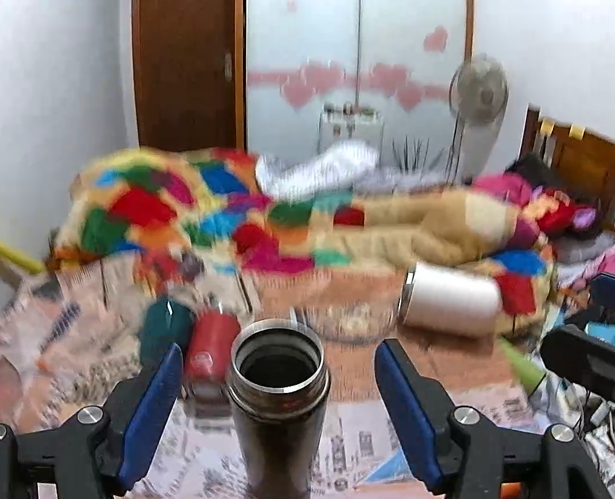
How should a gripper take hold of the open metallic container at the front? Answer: Grip its sides gently, keeping it upright
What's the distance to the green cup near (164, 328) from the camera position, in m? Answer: Relative to the camera, the green cup near (164, 328) sits at a depth of 0.388 metres.
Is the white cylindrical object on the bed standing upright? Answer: No, it is lying on its side.
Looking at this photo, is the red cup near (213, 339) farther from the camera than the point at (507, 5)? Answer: No.
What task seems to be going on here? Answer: Picking up or arranging cups
